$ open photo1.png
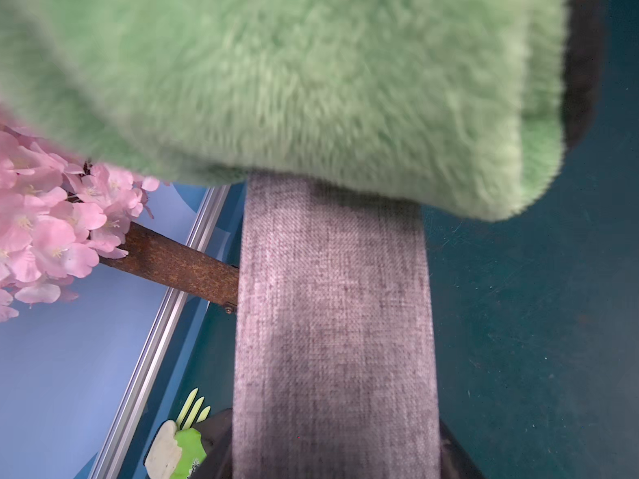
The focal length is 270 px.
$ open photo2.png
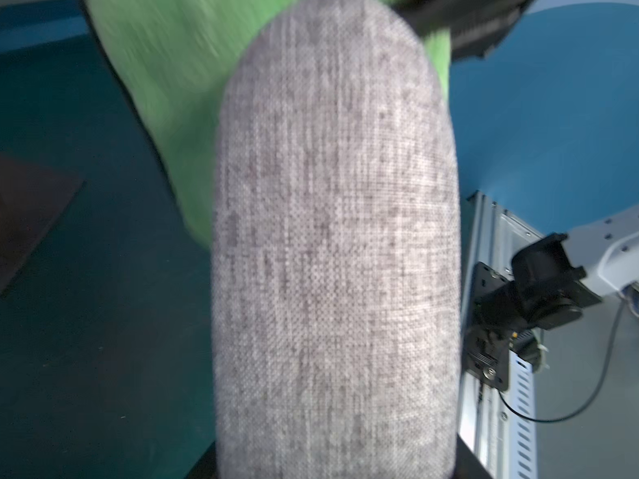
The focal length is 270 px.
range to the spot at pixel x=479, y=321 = 37.2 cm
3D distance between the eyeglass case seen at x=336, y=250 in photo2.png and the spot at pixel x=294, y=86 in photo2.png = 3.0 cm
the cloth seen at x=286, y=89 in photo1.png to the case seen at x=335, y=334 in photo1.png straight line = 5.2 cm
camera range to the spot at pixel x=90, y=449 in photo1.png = 43.7 cm
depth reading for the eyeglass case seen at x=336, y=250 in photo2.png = 5.0 cm
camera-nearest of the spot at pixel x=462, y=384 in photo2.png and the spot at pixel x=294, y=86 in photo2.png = the spot at pixel x=294, y=86 in photo2.png
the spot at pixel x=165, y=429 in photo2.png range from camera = 22.7 cm
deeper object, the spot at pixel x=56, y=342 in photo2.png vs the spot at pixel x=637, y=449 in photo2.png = the spot at pixel x=637, y=449 in photo2.png
